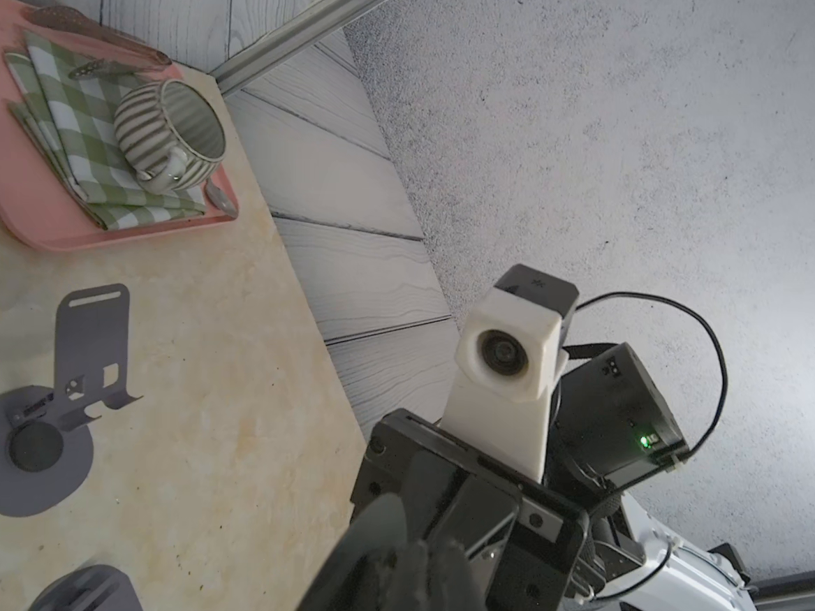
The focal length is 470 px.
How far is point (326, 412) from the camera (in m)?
0.73
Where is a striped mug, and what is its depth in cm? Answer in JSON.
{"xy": [167, 125], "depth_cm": 45.8}
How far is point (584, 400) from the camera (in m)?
0.23
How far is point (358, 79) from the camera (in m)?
0.71
